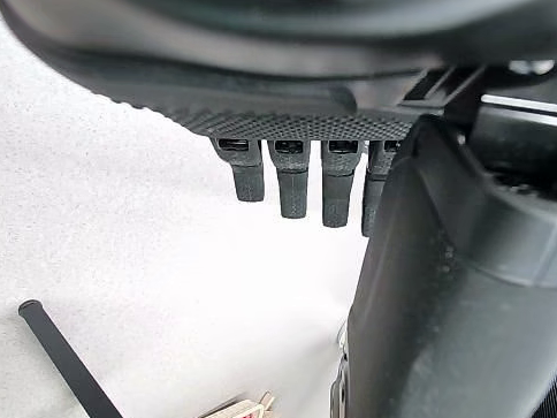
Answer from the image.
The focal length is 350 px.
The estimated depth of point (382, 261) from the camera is 6.3 cm.
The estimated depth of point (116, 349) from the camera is 75.4 cm.
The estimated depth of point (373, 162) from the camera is 15.1 cm.
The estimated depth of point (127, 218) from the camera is 66.0 cm.
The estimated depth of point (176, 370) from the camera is 92.0 cm.
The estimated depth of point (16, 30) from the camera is 6.0 cm.
